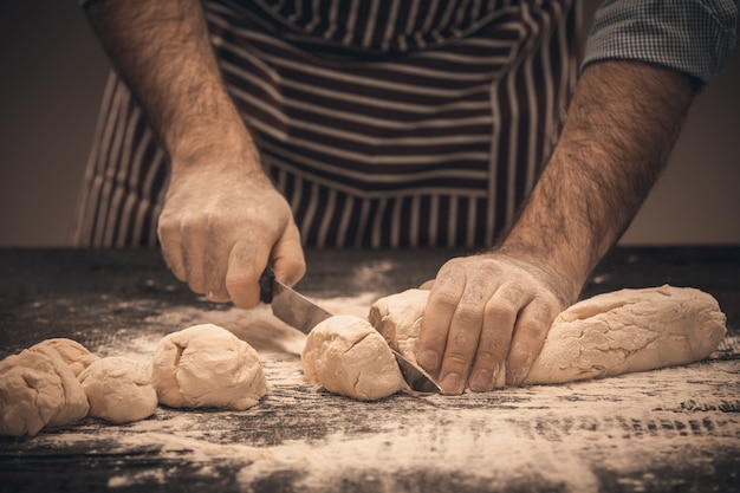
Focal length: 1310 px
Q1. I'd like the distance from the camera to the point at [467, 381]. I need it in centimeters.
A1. 87.6 centimeters.

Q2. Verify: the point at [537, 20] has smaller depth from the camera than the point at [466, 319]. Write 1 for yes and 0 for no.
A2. 0

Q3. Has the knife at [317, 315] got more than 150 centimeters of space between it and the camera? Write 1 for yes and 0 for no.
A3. 0

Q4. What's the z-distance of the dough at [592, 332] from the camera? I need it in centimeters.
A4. 89.3 centimeters.

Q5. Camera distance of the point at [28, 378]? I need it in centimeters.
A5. 80.7 centimeters.

